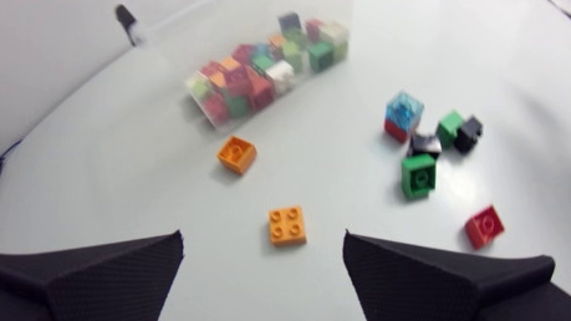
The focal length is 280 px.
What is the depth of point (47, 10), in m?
0.408
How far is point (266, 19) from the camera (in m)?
0.262
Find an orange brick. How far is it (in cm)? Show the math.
Pixel: (286, 227)
Edge pixels: (284, 208), (288, 245)
Span in pixels = √((288 - 284)² + (245 - 208)²) = 37 px
Real span ≈ 3.5 cm
Depth = focal length · real span / span in pixels = 280 · 3.5 / 37 = 26.5 cm
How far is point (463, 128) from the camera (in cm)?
24.6
